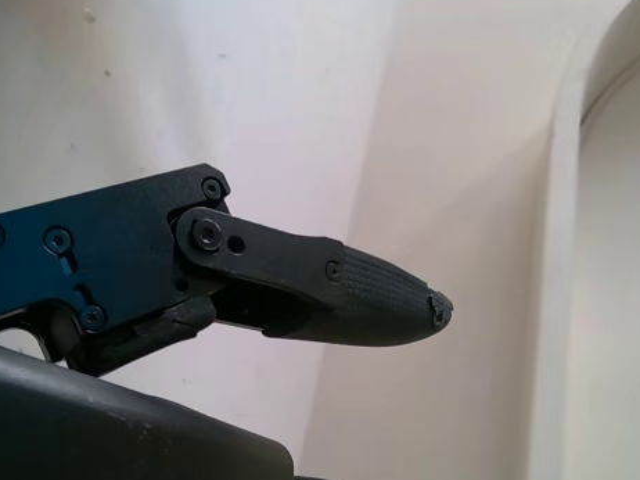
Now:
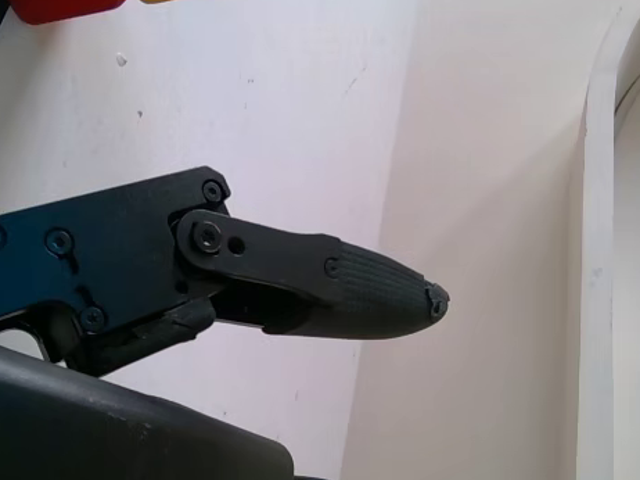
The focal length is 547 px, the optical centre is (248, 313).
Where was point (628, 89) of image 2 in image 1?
[597, 97]
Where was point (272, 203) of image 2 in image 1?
[242, 182]
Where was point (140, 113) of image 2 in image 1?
[108, 73]
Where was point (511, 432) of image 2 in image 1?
[472, 426]
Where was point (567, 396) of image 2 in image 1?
[527, 392]
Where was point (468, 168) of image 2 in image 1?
[441, 166]
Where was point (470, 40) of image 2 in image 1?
[447, 41]
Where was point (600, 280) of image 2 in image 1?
[562, 280]
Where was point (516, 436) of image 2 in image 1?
[476, 430]
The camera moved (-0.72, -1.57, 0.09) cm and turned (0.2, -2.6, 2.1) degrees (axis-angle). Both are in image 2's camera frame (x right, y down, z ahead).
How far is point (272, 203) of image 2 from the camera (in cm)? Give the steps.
In image 1: (242, 182)
Lens distortion: small
With the camera's turn undone = (242, 182) rotated by (-0.2, 2.6, -2.1) degrees = (262, 184)
Shift in y = 184 − 203 = -19 px
Pixels from centre = 184 − 313 = -129 px
Depth = (focal length × move down − pixels from centre × move ahead) ÷ shift = (547 × (-1.57) − (-129) × 0.09) ÷ (-19) = (-858.79 − (-11.61)) ÷ (-19) = -847.18 ÷ (-19) = 44.6 cm
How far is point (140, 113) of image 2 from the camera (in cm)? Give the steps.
In image 1: (108, 73)
Lens distortion: small
With the camera's turn undone = (108, 73) rotated by (-0.2, 2.6, -2.1) degrees = (126, 83)
Shift in y = 83 − 113 = -30 px
Pixels from centre = 83 − 313 = -230 px
Depth = (focal length × move down − pixels from centre × move ahead) ÷ shift = (547 × (-1.57) − (-230) × 0.09) ÷ (-30) = (-858.79 − (-20.7)) ÷ (-30) = -838.09 ÷ (-30) = 27.9 cm
